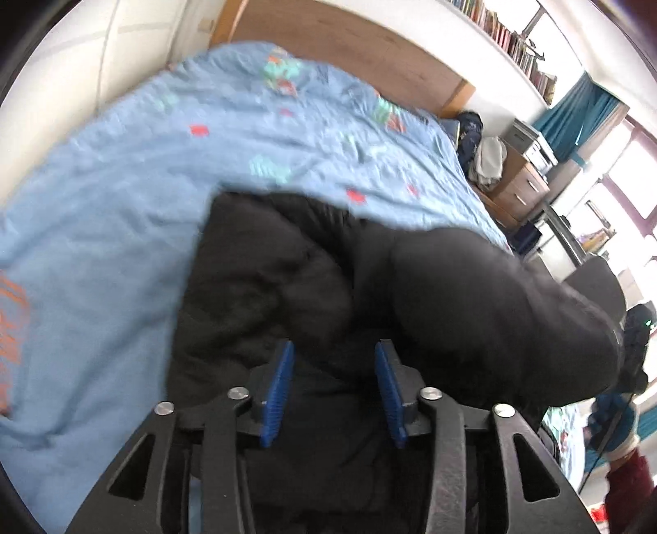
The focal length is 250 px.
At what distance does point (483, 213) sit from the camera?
857 millimetres

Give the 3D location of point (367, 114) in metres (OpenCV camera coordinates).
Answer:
(0.153, -0.717, 0.938)

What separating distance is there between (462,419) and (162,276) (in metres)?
0.28

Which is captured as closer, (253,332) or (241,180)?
(253,332)

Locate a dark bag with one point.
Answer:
(468, 131)

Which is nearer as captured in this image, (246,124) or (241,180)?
(241,180)

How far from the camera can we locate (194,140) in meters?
0.36

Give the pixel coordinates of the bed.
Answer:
(102,255)

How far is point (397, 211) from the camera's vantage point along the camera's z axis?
503 mm

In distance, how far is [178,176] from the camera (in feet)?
0.99

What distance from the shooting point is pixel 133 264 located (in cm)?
21.2

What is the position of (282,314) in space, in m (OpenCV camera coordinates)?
(-0.036, 0.025, 0.179)

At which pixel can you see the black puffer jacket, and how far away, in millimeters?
(287,287), 191 millimeters

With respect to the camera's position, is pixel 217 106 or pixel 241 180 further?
pixel 217 106

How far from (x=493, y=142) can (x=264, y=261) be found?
6.059 feet

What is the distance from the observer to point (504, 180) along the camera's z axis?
1361mm

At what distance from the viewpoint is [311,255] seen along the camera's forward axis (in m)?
0.22

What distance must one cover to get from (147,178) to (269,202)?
8.61 inches

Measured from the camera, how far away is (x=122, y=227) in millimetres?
224

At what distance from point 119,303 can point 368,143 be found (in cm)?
74.5
